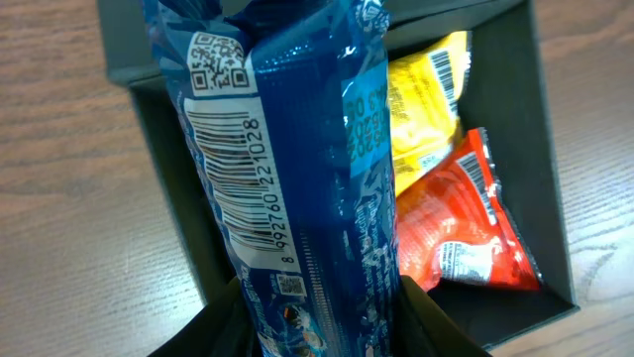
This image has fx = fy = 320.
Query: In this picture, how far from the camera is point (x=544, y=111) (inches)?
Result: about 6.5 in
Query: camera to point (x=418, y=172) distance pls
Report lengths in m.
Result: about 0.189 m
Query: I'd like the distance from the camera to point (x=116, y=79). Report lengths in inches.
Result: about 4.9 in
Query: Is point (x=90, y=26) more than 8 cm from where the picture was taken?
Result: yes
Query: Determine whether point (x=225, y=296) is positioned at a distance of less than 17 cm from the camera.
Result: yes
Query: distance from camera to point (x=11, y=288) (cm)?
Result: about 19.5 cm
